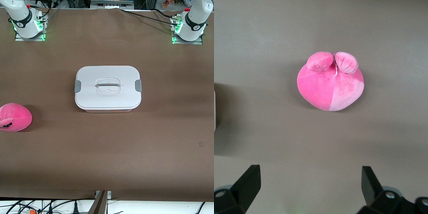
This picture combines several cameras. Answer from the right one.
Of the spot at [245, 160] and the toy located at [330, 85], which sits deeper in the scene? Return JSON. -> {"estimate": "spot at [245, 160]"}
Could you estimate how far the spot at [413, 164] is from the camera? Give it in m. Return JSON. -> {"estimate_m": 0.589}
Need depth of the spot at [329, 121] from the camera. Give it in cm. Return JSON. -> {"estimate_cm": 57.5}
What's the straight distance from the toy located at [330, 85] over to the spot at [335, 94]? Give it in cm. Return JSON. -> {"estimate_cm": 2.7}
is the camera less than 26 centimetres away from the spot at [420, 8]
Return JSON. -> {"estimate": false}
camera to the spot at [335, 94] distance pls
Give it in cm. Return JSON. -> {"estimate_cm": 42.2}
